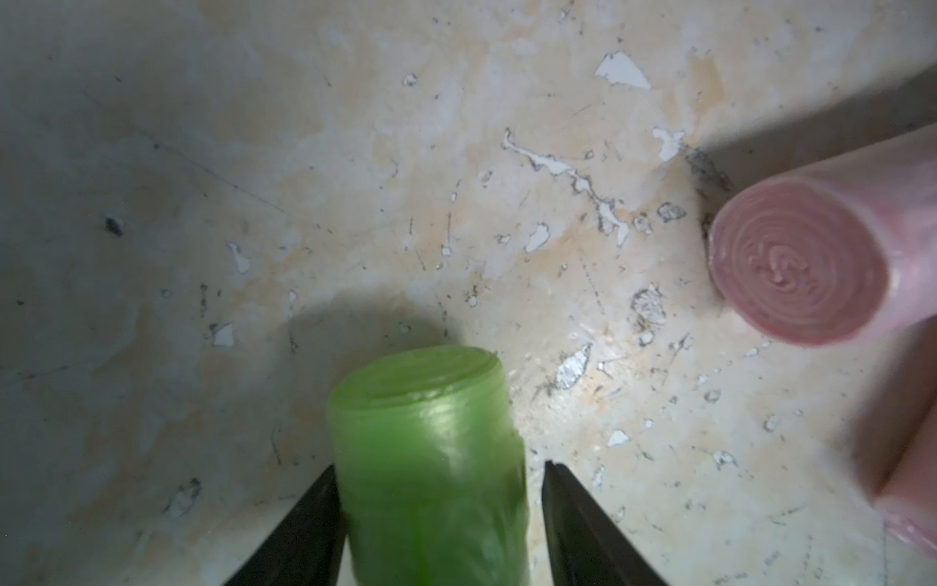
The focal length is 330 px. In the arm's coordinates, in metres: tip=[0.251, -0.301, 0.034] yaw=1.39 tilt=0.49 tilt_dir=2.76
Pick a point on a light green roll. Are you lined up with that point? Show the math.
Light green roll: at (432, 457)
Going straight down, the gripper lands at: (453, 480)
Offset right in the image ≈ -0.006 m
Offset up in the image ≈ 0.017 m
Image right, in the arm's axes = (cos(yaw), sin(yaw)) = (cos(1.39), sin(1.39)) = (0.180, 0.984)
Image up, in the arm's axes = (-sin(yaw), cos(yaw)) = (-0.984, 0.180)
Move = offset right × image right + offset up × image up = -0.006 × (0.180, 0.984) + 0.017 × (-0.984, 0.180) = (-0.018, -0.003) m
Target = tip + move = (0.251, -0.301) + (-0.018, -0.003) = (0.233, -0.304) m
Length of the move = √((-0.018)² + (-0.003)²) = 0.018 m
Lined up (within 0.02 m)? 0.018 < 0.02, so yes
